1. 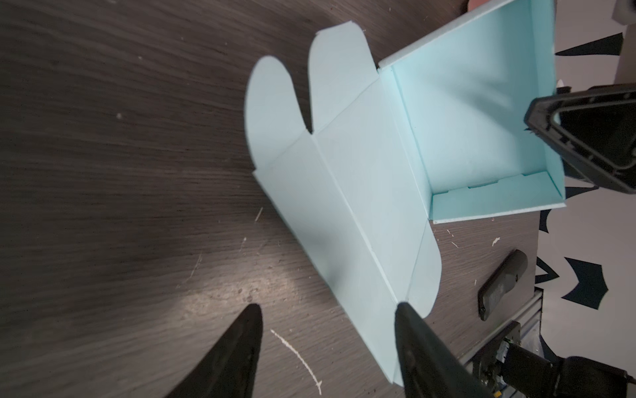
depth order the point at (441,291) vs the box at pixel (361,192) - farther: the point at (441,291)
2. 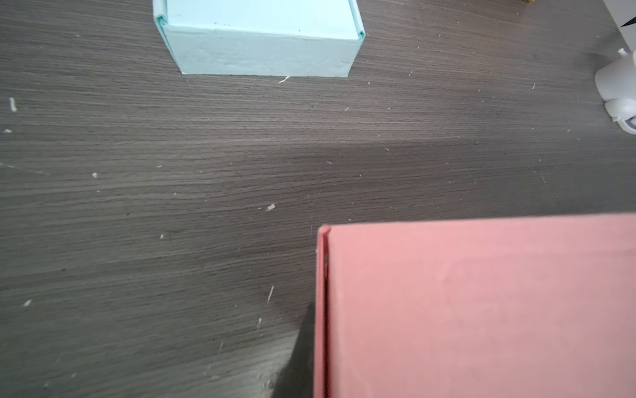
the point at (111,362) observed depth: 126 millimeters
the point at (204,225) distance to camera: 157 millimeters
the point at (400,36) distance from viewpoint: 263 millimeters
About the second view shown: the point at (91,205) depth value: 143 millimeters
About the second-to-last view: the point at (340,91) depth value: 146 millimeters
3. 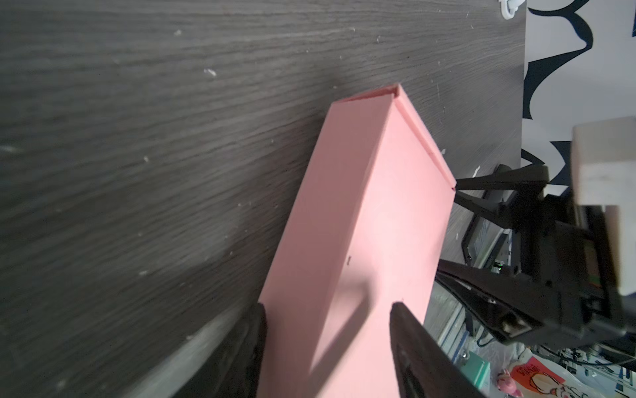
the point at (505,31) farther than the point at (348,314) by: 248 millimeters
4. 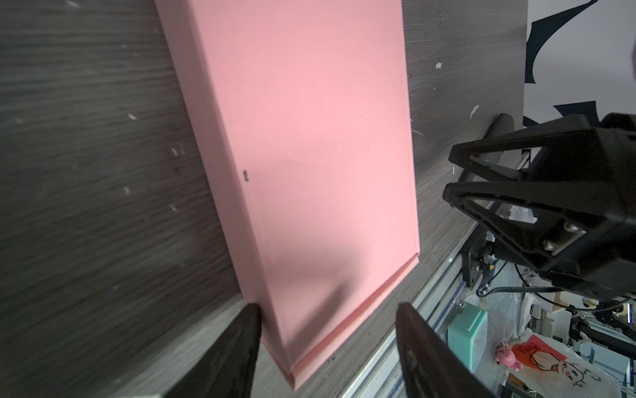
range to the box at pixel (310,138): 87 millimeters
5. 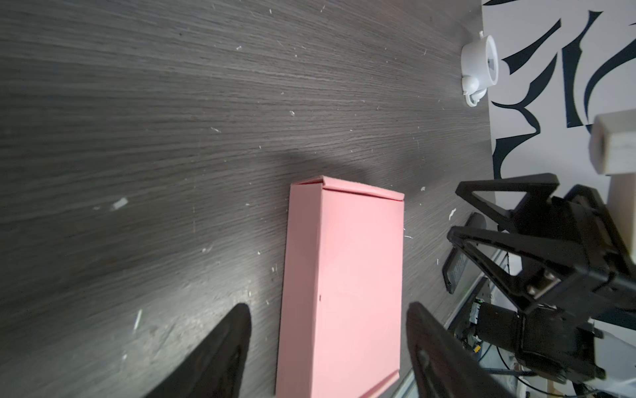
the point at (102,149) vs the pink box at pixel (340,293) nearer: the point at (102,149)
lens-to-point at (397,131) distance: 280 millimeters
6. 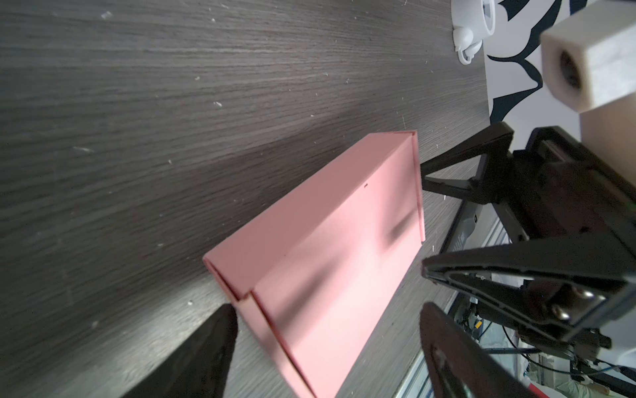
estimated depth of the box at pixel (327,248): 112 millimeters
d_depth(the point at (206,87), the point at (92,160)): 29 millimeters
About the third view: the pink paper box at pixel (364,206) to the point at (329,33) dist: 97 millimeters
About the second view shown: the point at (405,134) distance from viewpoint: 226 millimeters
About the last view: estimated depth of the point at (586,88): 101 millimeters
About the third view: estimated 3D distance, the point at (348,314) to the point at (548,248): 157 millimeters
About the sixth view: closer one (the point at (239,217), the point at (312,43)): the point at (239,217)
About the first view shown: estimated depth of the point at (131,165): 106 millimeters
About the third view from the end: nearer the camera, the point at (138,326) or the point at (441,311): the point at (138,326)
